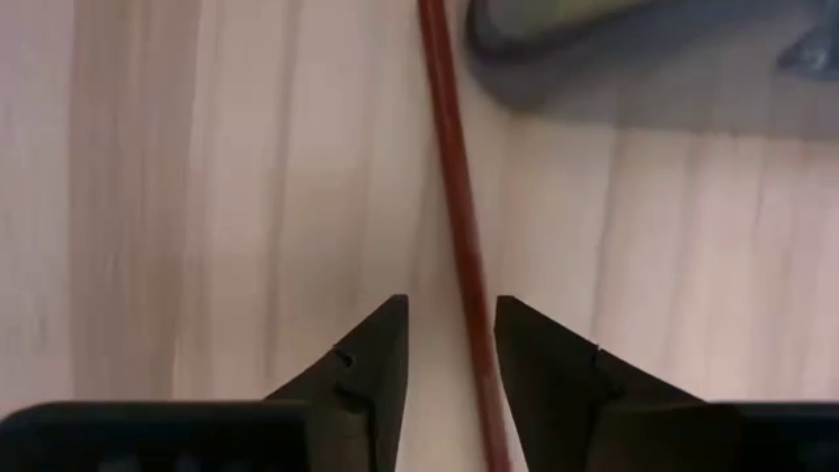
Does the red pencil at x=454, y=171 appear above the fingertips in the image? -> Yes.
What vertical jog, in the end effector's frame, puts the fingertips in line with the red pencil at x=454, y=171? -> Up by 3.1 cm.
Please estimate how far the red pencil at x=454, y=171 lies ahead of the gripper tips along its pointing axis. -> 2.4 cm.
